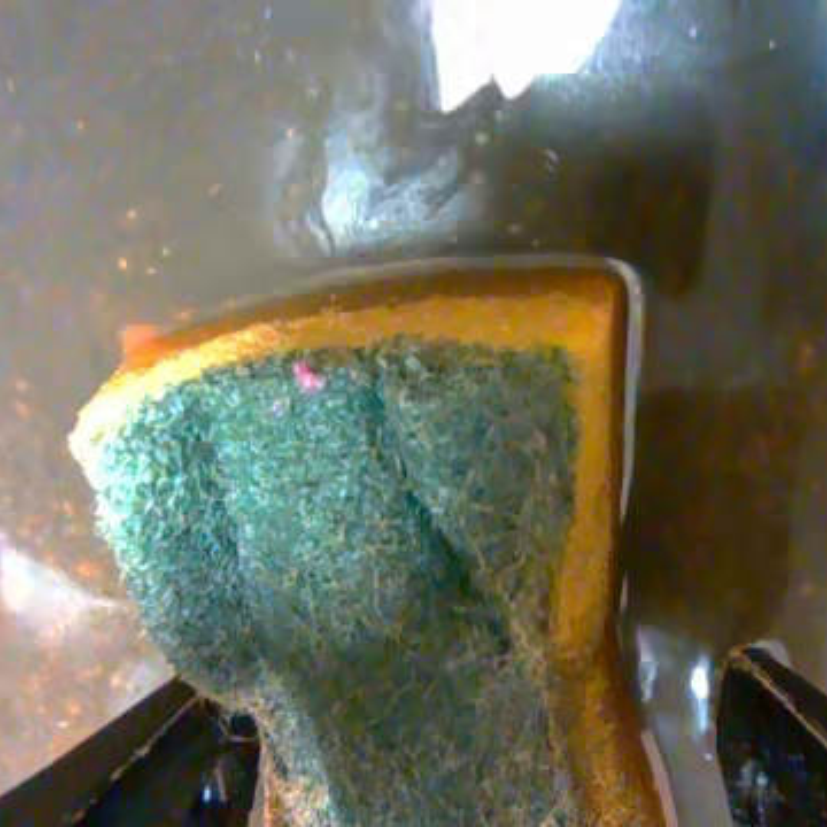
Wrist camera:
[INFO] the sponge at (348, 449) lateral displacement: 13 mm left
